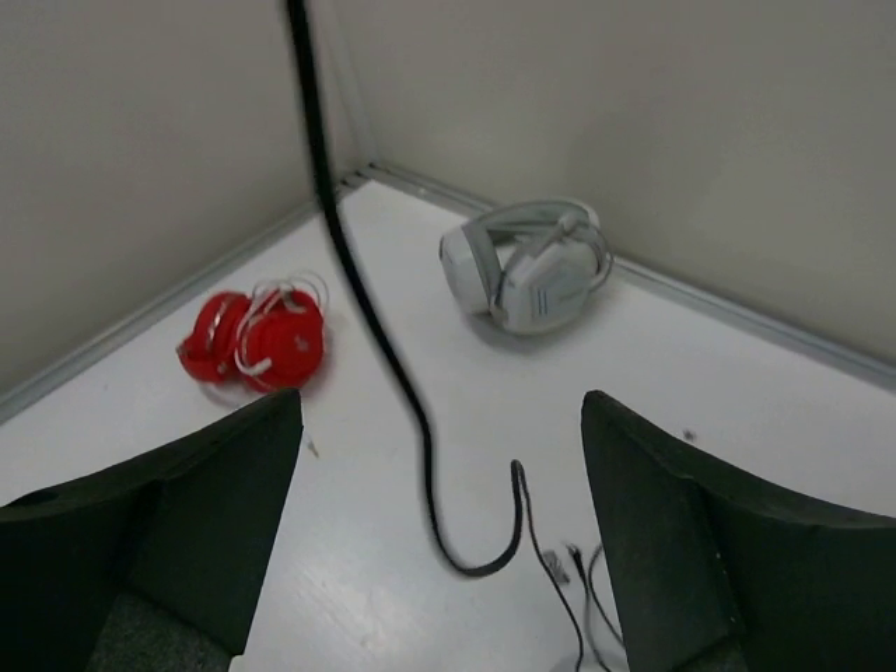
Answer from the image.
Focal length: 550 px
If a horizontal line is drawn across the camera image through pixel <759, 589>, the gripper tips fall above it.
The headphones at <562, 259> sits 41 cm from the gripper's fingertips.
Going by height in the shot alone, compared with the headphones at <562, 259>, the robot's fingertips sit lower.
